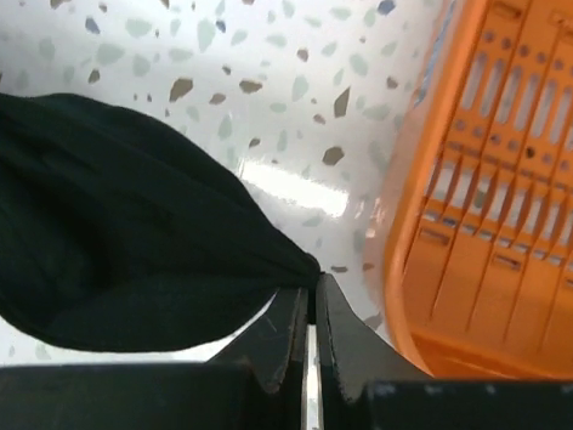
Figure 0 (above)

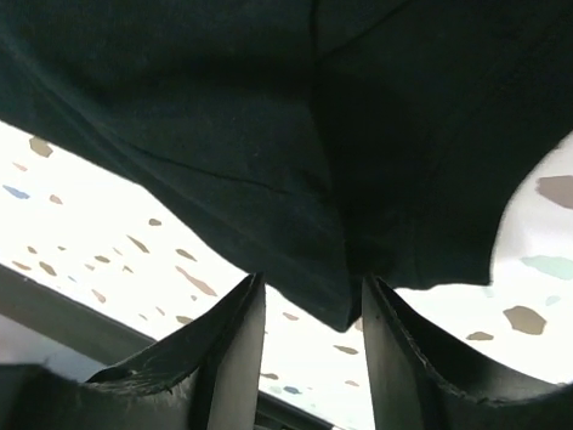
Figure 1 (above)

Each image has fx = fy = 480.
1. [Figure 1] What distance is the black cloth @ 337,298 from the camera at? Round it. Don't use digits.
Nineteen centimetres.
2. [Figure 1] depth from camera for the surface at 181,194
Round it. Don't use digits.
Nineteen centimetres.
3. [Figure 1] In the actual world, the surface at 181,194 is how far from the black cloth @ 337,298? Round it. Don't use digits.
Seven centimetres.
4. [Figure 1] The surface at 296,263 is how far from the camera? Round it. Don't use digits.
Nineteen centimetres.
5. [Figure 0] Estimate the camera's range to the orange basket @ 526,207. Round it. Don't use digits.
Thirty-eight centimetres.
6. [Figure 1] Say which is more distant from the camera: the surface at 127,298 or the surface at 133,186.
The surface at 127,298.
